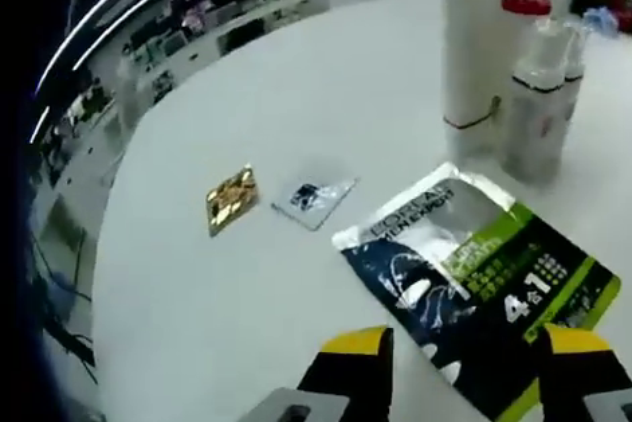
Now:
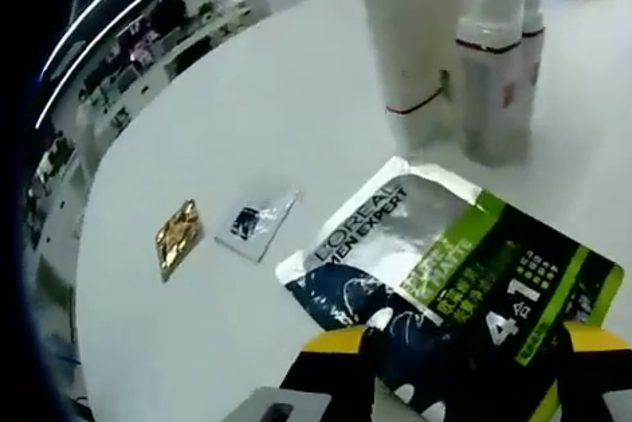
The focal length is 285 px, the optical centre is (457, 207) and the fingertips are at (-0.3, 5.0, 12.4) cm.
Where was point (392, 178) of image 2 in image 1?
[443, 179]
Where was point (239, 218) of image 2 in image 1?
[299, 191]
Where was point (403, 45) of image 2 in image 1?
[468, 72]
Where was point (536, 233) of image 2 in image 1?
[553, 240]
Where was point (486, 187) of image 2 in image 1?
[519, 199]
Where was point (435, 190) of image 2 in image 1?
[477, 195]
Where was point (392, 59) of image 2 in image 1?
[457, 84]
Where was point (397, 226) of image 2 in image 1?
[443, 218]
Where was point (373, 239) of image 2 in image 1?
[422, 225]
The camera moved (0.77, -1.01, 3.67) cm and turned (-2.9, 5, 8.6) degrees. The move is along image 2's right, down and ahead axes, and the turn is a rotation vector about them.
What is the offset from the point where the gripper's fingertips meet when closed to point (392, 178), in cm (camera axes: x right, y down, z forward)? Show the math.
Same point in image 1: (443, 179)
Lens distortion: small
Corrected for the turn = (443, 179) rotated by (2.9, -5, -8.6) degrees = (413, 168)
Disparity in x = 413 - 392 = 21 px
Pixels from centre = 413 - 457 = -44 px
Depth = (focal length * move right - pixels from centre * move ahead) / disparity = (285 * 0.77 - (-44) * 3.67) / 21 = (219.45 - (-161.48)) / 21 = 380.93 / 21 = 18.1 cm
Right of the camera = (x - centre x) * depth / focal length = (392 - 457) * 18.1 / 285 = -4.1 cm
Down from the camera = (y - centre y) * depth / focal length = (178 - 207) * 18.1 / 285 = -1.8 cm
From the fingertips = (right, down, depth) - fingertips = (-4.1, -1.8, 18.1) - (-0.3, 5.0, 12.4) = (-3.8, -6.8, 5.7) cm
Between the fingers? no
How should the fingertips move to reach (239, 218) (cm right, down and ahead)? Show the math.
Same point in image 1: (299, 191)
Lens distortion: too large to triangulate
Estimated depth: about 16.3 cm
Right of the camera: about -16.0 cm
Down from the camera: about 0.8 cm
From the fingertips = (right, down, depth) - fingertips = (-16.0, 0.8, 16.3) - (-0.3, 5.0, 12.4) = (-15.7, -4.2, 3.9) cm
Between the fingers? no
